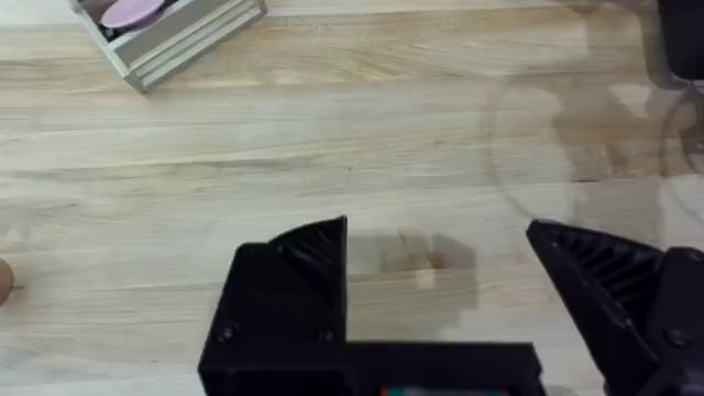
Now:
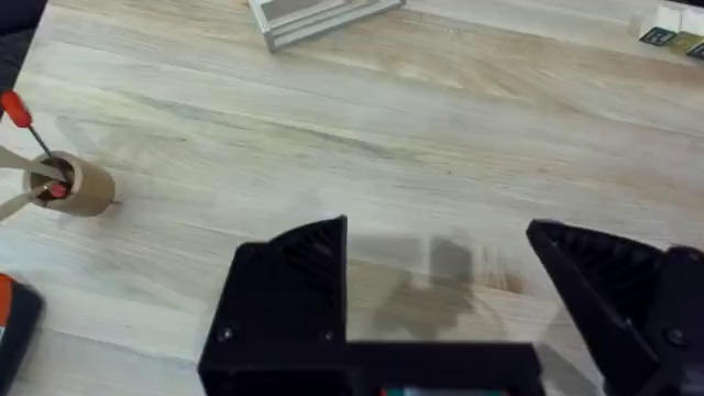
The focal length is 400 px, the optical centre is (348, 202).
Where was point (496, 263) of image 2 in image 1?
[415, 245]
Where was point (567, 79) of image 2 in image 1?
[442, 47]
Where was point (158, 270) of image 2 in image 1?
[78, 344]
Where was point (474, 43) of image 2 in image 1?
[345, 34]
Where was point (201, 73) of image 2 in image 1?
[76, 132]
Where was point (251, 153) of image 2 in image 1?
[146, 200]
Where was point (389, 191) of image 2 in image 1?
[294, 202]
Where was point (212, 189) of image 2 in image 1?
[115, 248]
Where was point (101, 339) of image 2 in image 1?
out of view
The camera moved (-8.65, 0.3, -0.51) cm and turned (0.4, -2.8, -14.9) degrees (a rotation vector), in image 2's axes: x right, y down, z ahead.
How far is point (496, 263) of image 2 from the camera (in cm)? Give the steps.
Same point in image 1: (415, 245)
Lens distortion: small
Without the rotation = (415, 245) rotated by (-0.4, 2.8, 14.9) degrees = (421, 267)
Parallax in x = 421 − 496 = -75 px
Pixels from centre = 421 − 348 = 73 px
Depth = (focal length × move right − pixels from centre × move ahead) ÷ parallax = (400 × (-8.65) − 73 × (-0.51)) ÷ (-75) = (-3460 − (-37.23)) ÷ (-75) = -3422.77 ÷ (-75) = 45.6 cm
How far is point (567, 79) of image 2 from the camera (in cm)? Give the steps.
Same point in image 1: (442, 47)
Lens distortion: small
Without the rotation = (442, 47) rotated by (-0.4, 2.8, 14.9) degrees = (499, 80)
Parallax in x = 499 − 567 = -68 px
Pixels from centre = 499 − 348 = 151 px
Depth = (focal length × move right − pixels from centre × move ahead) ÷ parallax = (400 × (-8.65) − 151 × (-0.51)) ÷ (-68) = (-3460 − (-77.01)) ÷ (-68) = -3382.99 ÷ (-68) = 49.7 cm
